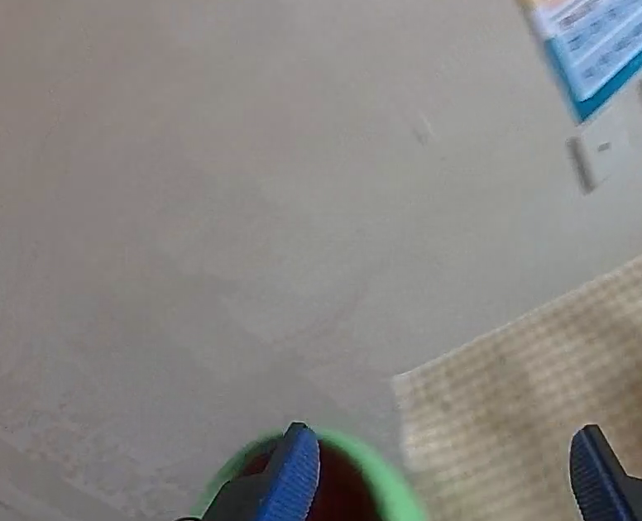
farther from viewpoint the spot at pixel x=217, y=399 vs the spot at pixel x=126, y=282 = the spot at pixel x=217, y=399
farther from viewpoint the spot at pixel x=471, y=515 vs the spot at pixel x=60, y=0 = the spot at pixel x=60, y=0
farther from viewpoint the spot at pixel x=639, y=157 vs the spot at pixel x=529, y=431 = the spot at pixel x=639, y=157
